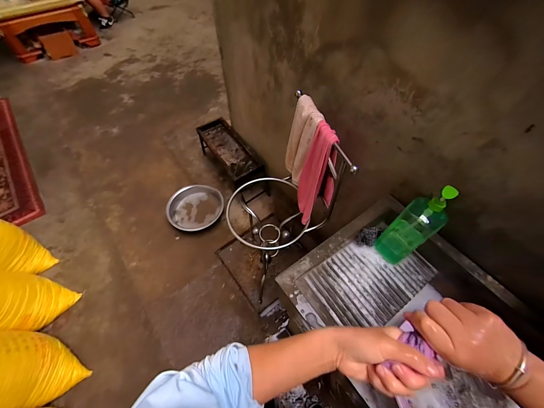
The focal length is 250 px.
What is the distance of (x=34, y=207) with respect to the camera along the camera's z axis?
1.851 metres

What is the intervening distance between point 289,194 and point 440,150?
109.3 centimetres

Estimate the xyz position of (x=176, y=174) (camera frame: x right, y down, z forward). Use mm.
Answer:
(-788, -247, 2048)

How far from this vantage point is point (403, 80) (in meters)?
0.629

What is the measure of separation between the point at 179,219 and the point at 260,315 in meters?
0.859

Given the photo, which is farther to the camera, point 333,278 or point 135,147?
point 135,147

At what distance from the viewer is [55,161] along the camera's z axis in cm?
214.3

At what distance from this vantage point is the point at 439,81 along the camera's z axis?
0.563 meters

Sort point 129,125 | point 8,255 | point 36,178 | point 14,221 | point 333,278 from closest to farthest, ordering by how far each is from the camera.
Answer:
1. point 333,278
2. point 8,255
3. point 14,221
4. point 36,178
5. point 129,125

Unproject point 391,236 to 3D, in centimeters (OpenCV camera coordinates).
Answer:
(39.1, 10.6, 80.8)

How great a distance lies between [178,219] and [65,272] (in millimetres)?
741

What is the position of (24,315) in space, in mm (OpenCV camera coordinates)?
(-1268, 572, 1271)

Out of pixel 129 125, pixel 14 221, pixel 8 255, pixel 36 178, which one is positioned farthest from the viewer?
pixel 129 125

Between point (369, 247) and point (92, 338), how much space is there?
1.542m

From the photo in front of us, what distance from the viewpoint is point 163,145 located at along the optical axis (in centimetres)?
231.1

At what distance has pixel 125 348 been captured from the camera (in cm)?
138.0

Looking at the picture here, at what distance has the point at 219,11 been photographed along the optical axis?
1.211 meters

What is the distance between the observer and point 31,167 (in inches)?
82.18

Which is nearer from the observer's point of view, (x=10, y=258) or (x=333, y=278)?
(x=333, y=278)

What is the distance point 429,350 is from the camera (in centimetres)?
29.3

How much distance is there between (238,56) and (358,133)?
2.792ft

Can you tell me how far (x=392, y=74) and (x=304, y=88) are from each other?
393 mm

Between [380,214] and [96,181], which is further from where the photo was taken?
[96,181]
